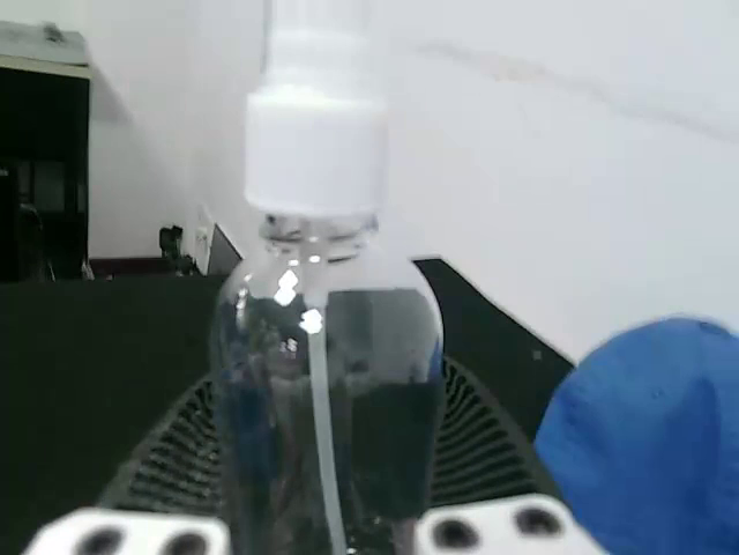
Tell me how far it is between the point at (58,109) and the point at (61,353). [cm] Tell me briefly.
Looks like 128.5 cm.
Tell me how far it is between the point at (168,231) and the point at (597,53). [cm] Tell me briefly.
Looks like 126.4 cm.
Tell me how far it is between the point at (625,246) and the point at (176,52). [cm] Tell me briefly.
Looks like 108.8 cm.
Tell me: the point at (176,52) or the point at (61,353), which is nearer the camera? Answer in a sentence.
The point at (61,353) sits closer.
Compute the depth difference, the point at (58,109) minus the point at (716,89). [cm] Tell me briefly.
About 98.8 cm further away.
